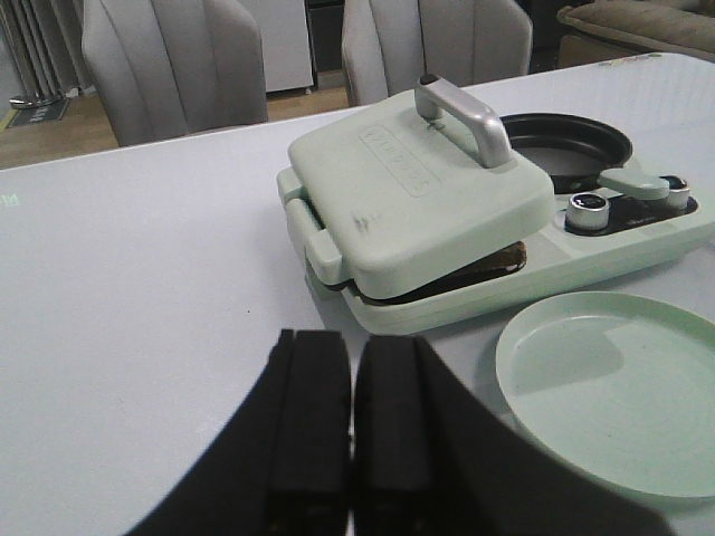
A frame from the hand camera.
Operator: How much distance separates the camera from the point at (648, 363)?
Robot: 16.1 in from the camera.
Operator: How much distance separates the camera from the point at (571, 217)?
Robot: 18.3 in from the camera.
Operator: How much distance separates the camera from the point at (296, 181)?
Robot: 20.6 in from the camera.
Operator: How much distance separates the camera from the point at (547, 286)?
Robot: 17.4 in from the camera.
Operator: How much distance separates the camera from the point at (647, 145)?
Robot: 28.8 in from the camera.
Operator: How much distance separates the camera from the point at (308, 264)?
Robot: 18.2 in from the camera.
